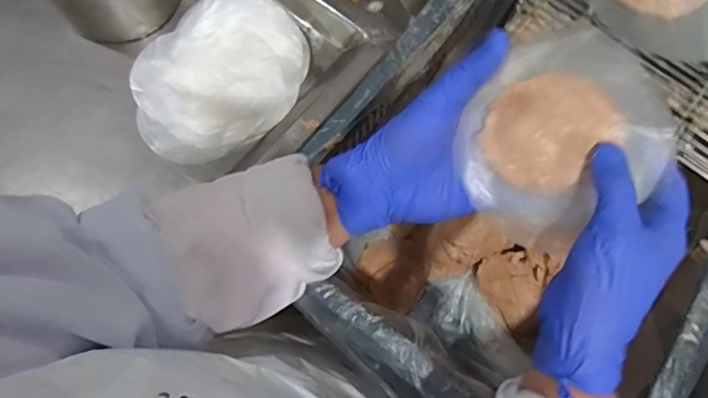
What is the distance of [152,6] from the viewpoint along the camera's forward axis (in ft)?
1.90

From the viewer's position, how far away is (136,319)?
0.31m

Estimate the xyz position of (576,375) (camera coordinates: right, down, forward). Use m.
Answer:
(0.120, 0.095, 0.290)

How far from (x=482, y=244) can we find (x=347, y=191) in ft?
1.10

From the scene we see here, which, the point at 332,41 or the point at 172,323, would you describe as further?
the point at 332,41

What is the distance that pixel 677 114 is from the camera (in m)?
0.37

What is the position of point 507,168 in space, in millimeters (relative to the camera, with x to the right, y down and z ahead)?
(96, -19, 331)

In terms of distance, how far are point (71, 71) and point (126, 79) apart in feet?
0.19

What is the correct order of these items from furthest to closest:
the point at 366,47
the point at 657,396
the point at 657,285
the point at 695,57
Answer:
the point at 366,47 → the point at 657,396 → the point at 695,57 → the point at 657,285

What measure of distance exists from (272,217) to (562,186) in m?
0.18

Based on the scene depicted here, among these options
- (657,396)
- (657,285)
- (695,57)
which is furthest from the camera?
(657,396)

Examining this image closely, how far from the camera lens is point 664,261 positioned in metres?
0.30

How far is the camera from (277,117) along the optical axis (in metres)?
0.57

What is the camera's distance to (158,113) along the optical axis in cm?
57.4

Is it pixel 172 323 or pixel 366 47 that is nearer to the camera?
pixel 172 323

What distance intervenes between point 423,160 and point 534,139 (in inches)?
2.71

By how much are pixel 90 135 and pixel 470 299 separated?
0.48 m

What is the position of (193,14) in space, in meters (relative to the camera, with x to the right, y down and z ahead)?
(-0.177, -0.205, 0.585)

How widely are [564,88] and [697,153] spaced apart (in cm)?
12.7

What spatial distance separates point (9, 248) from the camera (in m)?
0.28

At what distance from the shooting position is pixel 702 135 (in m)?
0.37

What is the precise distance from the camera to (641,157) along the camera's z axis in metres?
0.31

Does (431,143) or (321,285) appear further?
(321,285)
